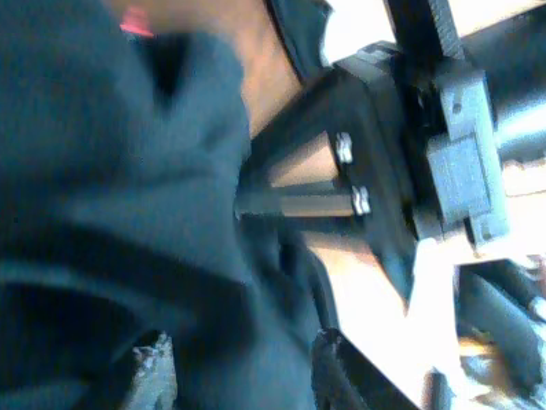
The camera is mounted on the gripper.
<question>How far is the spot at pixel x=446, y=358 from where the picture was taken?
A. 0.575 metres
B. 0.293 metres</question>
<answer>A</answer>
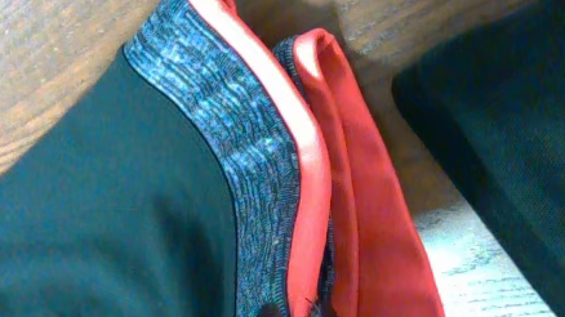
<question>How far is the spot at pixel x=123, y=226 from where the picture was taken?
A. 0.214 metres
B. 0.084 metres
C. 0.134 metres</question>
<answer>A</answer>
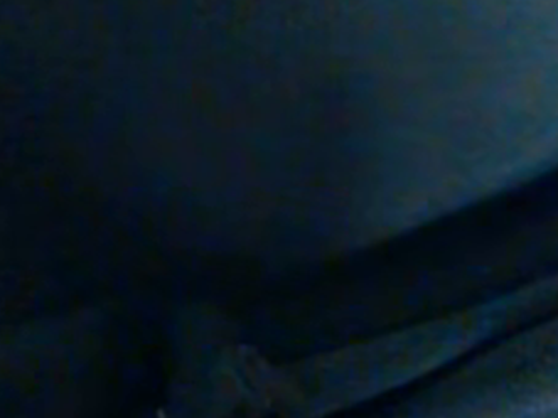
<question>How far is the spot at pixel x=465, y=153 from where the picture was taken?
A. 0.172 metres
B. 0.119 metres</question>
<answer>B</answer>
